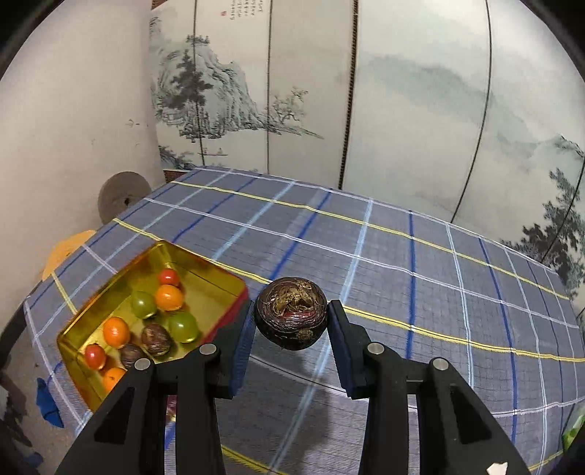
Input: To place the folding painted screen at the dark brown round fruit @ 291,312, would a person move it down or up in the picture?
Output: Down
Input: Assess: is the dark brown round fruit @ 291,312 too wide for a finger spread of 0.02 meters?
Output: Yes
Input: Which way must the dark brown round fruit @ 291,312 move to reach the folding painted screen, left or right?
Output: Right
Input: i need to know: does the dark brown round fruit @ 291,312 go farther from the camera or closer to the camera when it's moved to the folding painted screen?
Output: Farther
